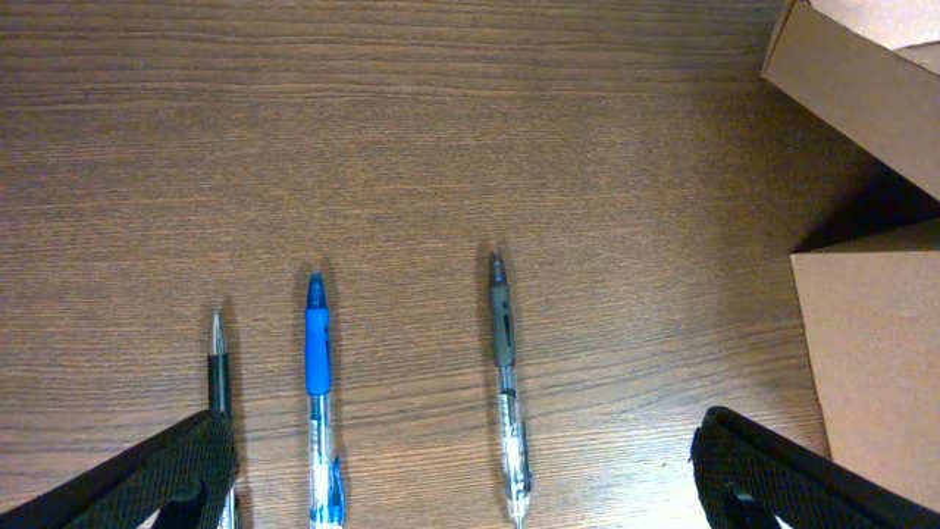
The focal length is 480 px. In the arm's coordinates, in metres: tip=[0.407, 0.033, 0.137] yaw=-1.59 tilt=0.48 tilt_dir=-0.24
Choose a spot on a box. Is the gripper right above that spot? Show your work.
Box: at (862, 80)
Going straight down, the gripper lands at: (436, 334)
Error right in the picture ≈ 0.170 m
Error up in the picture ≈ 0.111 m
Picture right, in the arm's axes = (cos(yaw), sin(yaw)) = (cos(-1.59), sin(-1.59)) = (-0.019, -1.000)
Picture up, in the arm's axes = (-sin(yaw), cos(yaw)) = (1.000, -0.019)
Move = error right × picture right + error up × picture up = 0.170 × (-0.019, -1.000) + 0.111 × (1.000, -0.019) = (0.108, -0.172) m
Target = tip + move = (0.407, 0.033) + (0.108, -0.172) = (0.515, -0.139) m
Distance to move = √(0.108² + (-0.172)²) = 0.203 m
Lined up (within 0.02 m)? 0.203 ≥ 0.02, so no
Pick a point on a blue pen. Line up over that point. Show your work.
Blue pen: at (328, 501)
Going straight down, the gripper lands at: (436, 334)
Error right in the picture ≈ -0.052 m
Error up in the picture ≈ -0.080 m
Picture right, in the arm's axes = (cos(yaw), sin(yaw)) = (cos(-1.59), sin(-1.59)) = (-0.019, -1.000)
Picture up, in the arm's axes = (-sin(yaw), cos(yaw)) = (1.000, -0.019)
Move = error right × picture right + error up × picture up = -0.052 × (-0.019, -1.000) + (-0.080) × (1.000, -0.019) = (-0.079, 0.054) m
Target = tip + move = (0.407, 0.033) + (-0.079, 0.054) = (0.328, 0.087) m
Distance to move = √((-0.079)² + 0.054²) = 0.096 m
Lined up before moving (within 0.02 m)? 0.096 ≥ 0.02, so no
